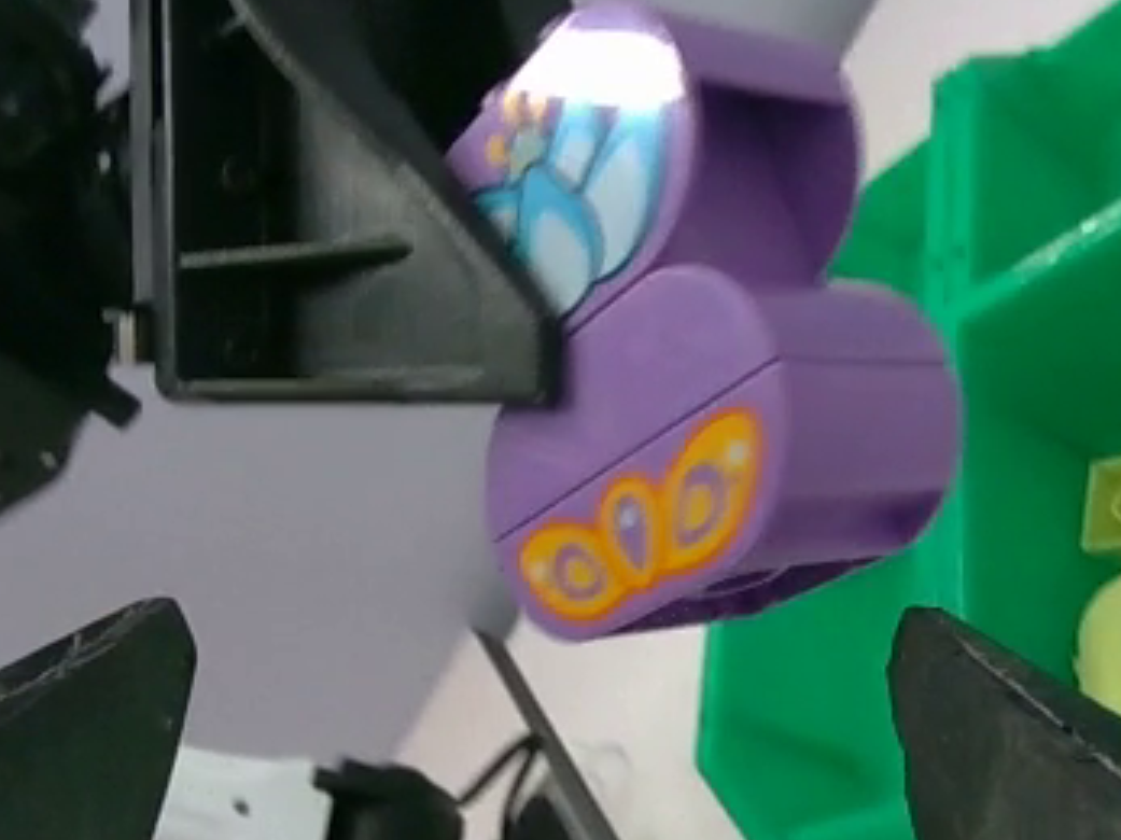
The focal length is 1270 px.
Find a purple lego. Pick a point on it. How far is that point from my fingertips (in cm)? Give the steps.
Where the fingertips would meet: at (535, 629), depth ~ 14.9 cm
Purple lego: at (744, 444), depth ~ 14.3 cm
Ahead = object depth - fingertip depth = 14.3 - 14.9 = -0.6 cm
Right of the fingertips ~ 2.4 cm
Down from the fingertips ~ -2.1 cm
Total distance = sqrt(ahead**2 + right**2 + down**2) = sqrt((-0.6)**2 + 2.4**2 + (-2.1)**2) = 3.2 cm
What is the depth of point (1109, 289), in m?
0.41
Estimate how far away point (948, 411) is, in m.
0.16
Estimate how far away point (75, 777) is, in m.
0.12
